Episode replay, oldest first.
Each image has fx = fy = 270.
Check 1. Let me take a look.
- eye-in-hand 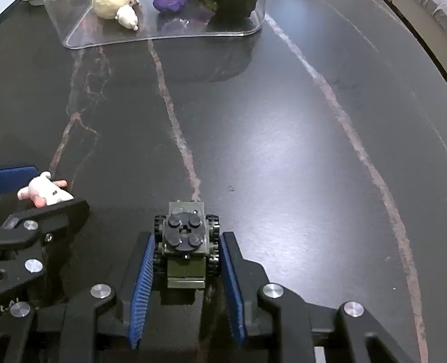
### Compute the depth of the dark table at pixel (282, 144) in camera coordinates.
0.177 m

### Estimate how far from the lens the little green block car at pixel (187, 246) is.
0.100 m

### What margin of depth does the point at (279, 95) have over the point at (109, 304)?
0.128 m

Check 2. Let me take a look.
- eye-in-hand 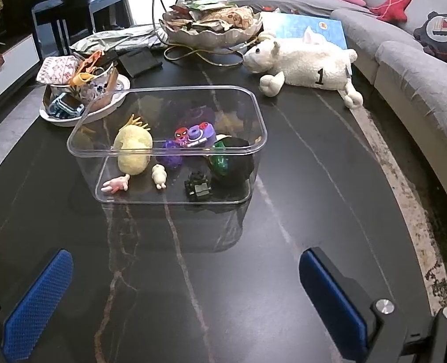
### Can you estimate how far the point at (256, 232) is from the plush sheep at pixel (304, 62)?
0.424 m

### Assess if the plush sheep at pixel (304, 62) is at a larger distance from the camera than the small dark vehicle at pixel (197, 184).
yes

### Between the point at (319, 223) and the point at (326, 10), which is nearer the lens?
the point at (319, 223)

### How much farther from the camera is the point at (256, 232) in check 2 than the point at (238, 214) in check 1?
0.173 m

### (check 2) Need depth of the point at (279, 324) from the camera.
0.248 m

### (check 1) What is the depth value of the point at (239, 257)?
0.100 m

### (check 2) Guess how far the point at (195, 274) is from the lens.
0.285 m

